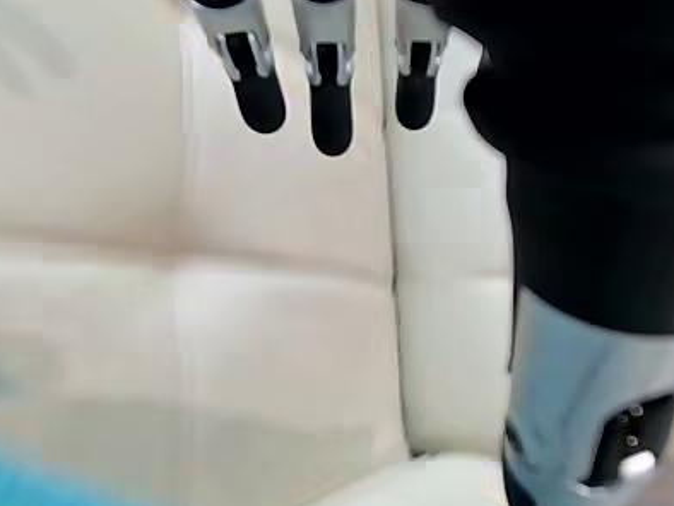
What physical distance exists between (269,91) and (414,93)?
0.156 feet

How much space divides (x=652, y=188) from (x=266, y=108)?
0.472ft

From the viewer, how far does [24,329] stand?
0.253m

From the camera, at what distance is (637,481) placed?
0.253 feet

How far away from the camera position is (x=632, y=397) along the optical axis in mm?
66

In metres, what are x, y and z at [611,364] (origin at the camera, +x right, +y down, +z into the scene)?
(0.035, 0.014, 0.064)

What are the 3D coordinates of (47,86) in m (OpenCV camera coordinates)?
(-0.144, -0.084, 0.272)

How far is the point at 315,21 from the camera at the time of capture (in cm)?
14.2

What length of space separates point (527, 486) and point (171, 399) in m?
0.271

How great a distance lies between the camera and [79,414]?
0.269 m

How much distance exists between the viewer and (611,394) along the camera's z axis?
6.6 cm

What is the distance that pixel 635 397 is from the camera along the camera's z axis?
6.6 cm

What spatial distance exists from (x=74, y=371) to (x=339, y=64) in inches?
8.03

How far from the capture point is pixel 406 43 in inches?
5.88

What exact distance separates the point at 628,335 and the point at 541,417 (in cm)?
2.1

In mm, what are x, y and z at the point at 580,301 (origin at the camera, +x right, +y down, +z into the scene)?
(30, 6, 61)

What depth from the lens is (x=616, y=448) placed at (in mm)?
72

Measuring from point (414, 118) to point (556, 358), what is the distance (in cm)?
13.3
